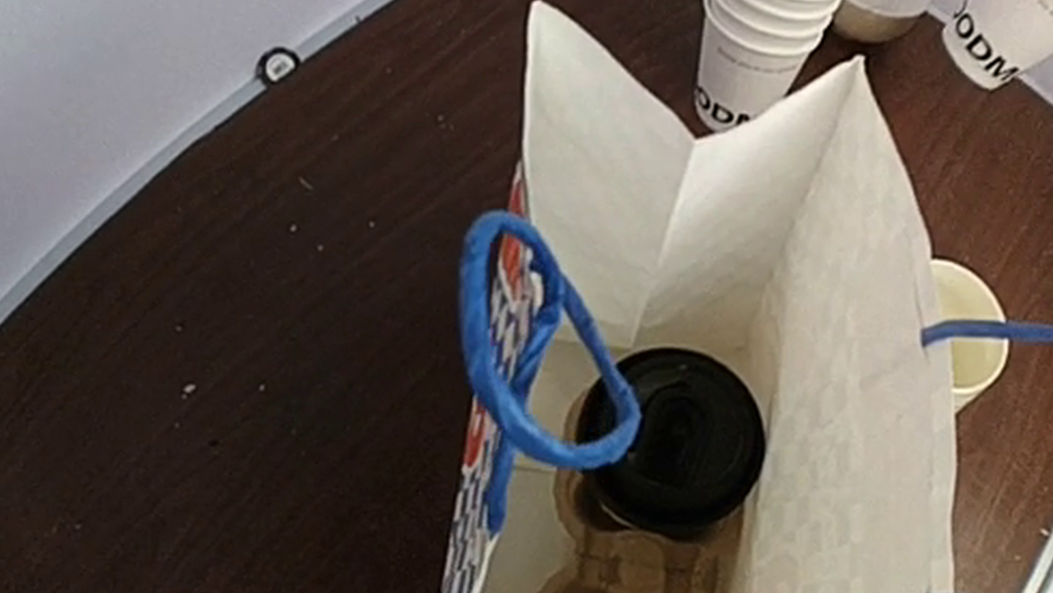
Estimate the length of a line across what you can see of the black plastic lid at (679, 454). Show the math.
Actual span ≈ 8.5 cm
Edge pixels: (660, 531), (705, 358)
Span in pixels = sqrt((705 - 660)^2 + (531 - 358)^2) = 179 px
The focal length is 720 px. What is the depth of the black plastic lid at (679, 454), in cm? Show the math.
Distance from the camera = focal length * actual span / span in pixels = 720 * 8.5 / 179 = 34.2 cm
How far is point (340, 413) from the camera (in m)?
0.448
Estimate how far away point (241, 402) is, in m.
0.447
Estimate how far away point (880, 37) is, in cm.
58.3
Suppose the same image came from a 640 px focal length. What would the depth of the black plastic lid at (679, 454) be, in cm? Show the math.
Distance from the camera = focal length * actual span / span in pixels = 640 * 8.5 / 179 = 30.4 cm
